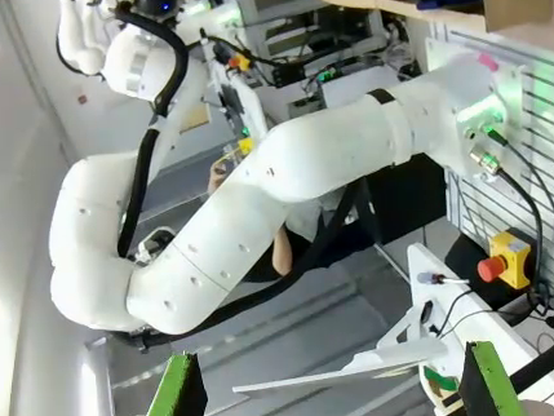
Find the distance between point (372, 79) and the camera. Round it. I'd estimate 2.25 meters.
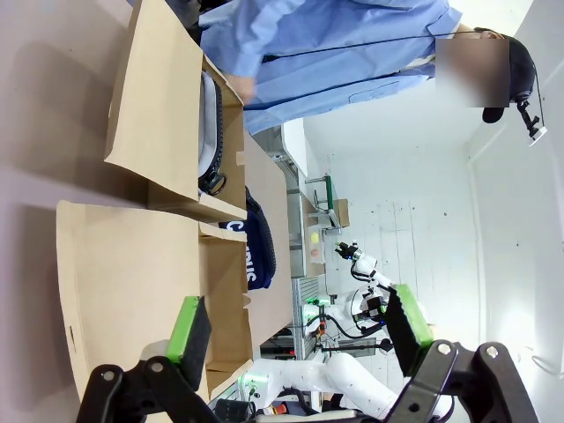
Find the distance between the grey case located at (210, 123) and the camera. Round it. I'd estimate 0.45 meters.
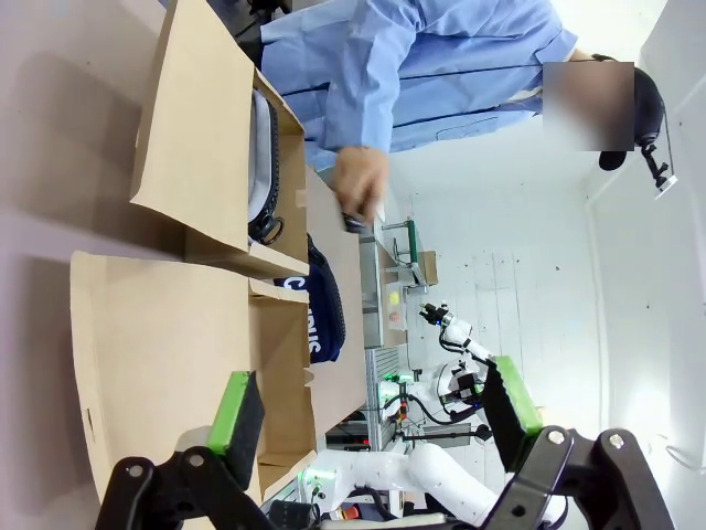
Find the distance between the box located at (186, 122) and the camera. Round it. I'd estimate 0.28 meters.
